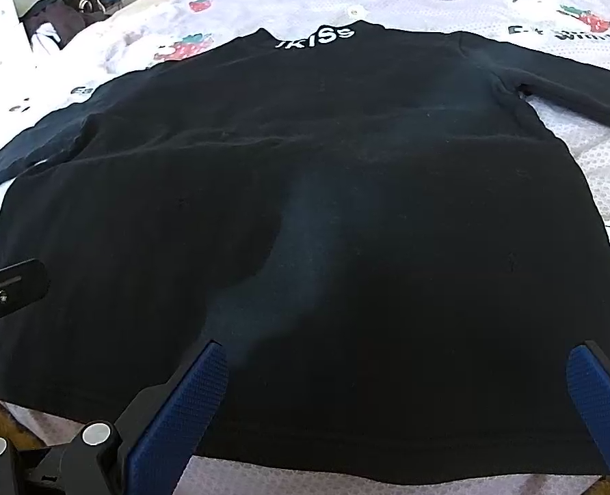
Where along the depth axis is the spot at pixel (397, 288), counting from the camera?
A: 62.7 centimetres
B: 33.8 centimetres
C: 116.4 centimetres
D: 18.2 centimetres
D
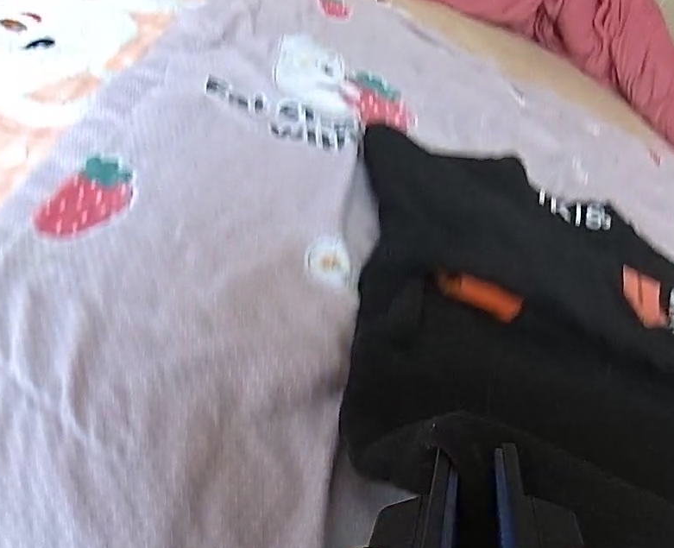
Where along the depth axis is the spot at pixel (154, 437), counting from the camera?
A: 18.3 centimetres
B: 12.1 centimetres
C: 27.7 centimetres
A
